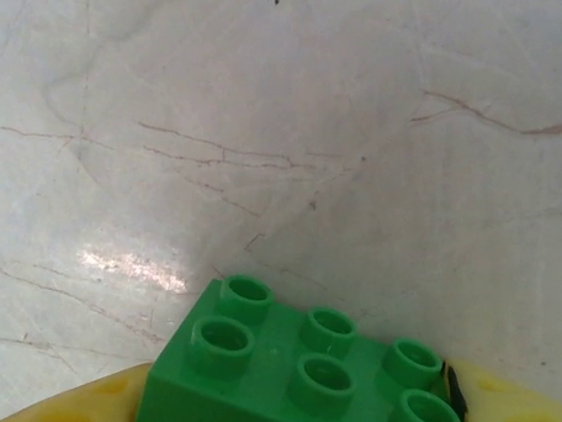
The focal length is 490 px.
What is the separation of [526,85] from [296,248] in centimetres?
4.9

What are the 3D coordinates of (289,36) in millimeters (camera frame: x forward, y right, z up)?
(85, 1, 31)

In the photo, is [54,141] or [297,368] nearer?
[297,368]

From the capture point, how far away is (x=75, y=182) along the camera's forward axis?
0.328ft

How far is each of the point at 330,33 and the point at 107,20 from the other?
1.65 inches

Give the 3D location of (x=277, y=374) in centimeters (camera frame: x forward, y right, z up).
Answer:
(7.4, 0.0, -2.5)

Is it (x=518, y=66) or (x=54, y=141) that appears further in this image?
(x=54, y=141)

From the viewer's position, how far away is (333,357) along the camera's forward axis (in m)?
0.07

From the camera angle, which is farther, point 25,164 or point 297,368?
point 25,164

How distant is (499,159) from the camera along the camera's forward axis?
0.271ft

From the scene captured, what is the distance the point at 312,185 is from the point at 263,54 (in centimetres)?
2.5

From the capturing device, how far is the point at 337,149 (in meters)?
0.09

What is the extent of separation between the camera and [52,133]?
0.10 meters

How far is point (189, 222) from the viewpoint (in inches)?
3.82

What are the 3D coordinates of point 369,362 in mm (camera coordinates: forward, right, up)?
(86, 16, -27)

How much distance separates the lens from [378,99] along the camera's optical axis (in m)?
0.08

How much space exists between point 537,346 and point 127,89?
0.300ft

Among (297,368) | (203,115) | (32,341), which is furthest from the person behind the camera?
(32,341)

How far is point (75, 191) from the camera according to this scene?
0.330ft

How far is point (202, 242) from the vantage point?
97 mm

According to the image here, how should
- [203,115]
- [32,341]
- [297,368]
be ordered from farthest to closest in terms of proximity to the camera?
[32,341] → [203,115] → [297,368]
